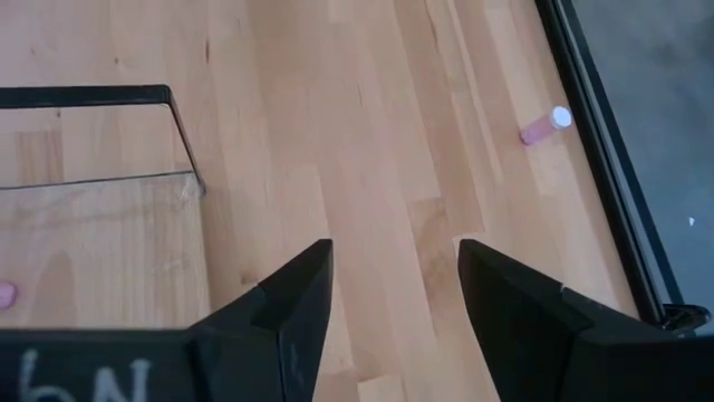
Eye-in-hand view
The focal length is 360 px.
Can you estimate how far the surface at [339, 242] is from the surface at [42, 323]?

Close to 9.8in.

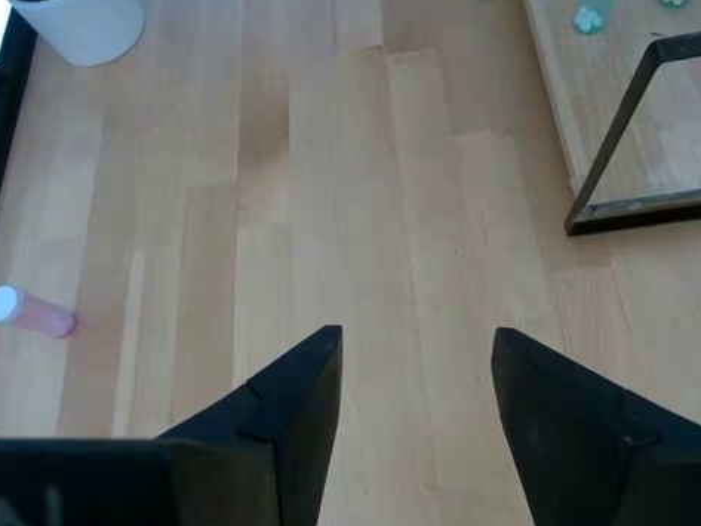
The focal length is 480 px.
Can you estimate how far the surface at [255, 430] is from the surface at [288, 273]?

Close to 12.7in.

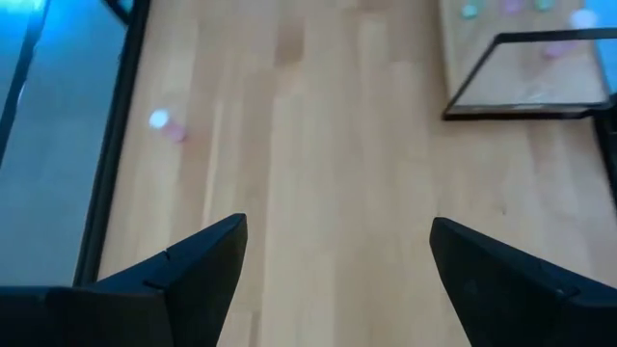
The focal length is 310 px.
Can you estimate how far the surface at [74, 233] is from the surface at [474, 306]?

Close to 64.9in.

